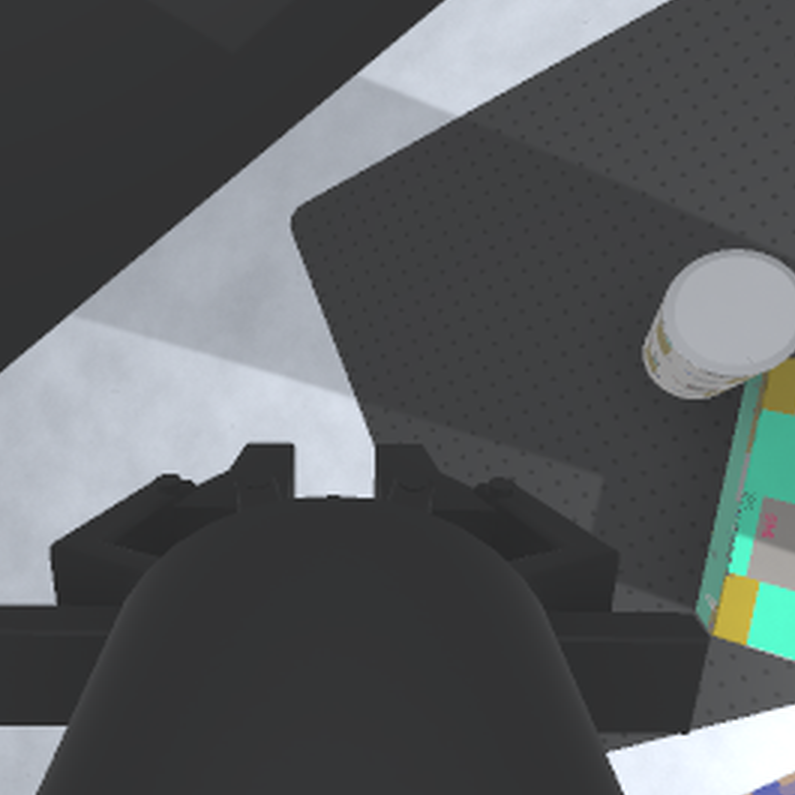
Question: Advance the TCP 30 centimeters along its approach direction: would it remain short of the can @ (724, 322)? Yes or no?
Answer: No.

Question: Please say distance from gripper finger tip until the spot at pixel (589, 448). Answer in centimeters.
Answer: 31.7 centimeters.

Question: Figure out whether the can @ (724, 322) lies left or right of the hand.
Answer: Right.

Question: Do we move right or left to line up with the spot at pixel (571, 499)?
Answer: Right.

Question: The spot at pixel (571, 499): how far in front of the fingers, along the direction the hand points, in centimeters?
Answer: 24.5 centimeters.

